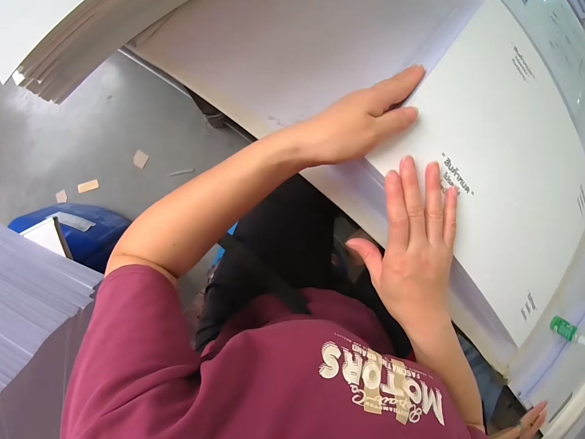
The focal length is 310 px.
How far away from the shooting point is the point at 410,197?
272 mm

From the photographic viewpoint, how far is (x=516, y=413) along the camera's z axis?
2.043m

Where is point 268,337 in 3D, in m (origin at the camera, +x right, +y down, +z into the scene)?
(-0.019, 0.094, 0.233)

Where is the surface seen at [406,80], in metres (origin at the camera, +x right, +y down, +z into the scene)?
(0.110, -0.135, 0.260)

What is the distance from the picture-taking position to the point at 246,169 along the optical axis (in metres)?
0.262

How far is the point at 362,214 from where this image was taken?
37.9 centimetres

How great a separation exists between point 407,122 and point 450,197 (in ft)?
0.296

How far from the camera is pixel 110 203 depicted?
39.76 inches

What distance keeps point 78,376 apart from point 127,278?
99 mm

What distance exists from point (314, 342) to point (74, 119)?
1209 millimetres

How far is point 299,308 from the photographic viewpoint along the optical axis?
39.8cm

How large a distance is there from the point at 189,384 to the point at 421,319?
23.6 cm

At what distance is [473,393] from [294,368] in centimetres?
29.3

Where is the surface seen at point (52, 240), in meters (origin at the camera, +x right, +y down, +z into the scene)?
(-0.500, 0.028, 0.500)

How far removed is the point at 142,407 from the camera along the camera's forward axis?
0.420ft

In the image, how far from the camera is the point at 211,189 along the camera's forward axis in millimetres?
266

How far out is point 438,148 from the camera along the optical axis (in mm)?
283
